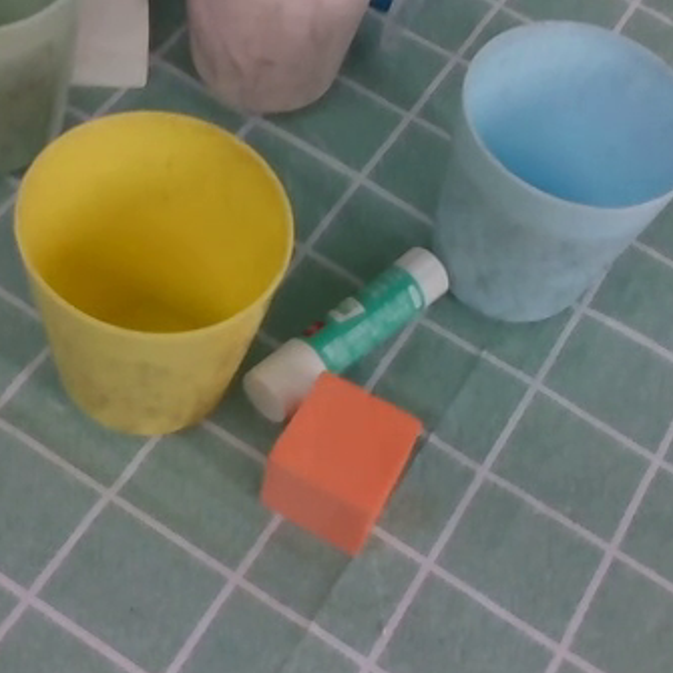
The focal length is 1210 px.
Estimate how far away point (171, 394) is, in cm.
36.6
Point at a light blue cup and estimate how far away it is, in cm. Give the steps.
Position in the image: (577, 129)
Edges: (447, 266), (646, 48)
Size in pixels = √((646 − 447)² + (266 − 48)²) = 295 px
Physical size ≈ 9.9 cm
Depth = focal length × physical size / size in pixels = 1210 × 9.9 / 295 = 40.6 cm
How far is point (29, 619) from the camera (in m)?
0.368
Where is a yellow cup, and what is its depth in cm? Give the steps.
Position in the image: (153, 226)
Edges: (119, 114), (211, 408)
Size in pixels = √((211 − 119)² + (408 − 114)²) = 308 px
Physical size ≈ 9.7 cm
Depth = focal length × physical size / size in pixels = 1210 × 9.7 / 308 = 38.1 cm
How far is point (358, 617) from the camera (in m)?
0.382
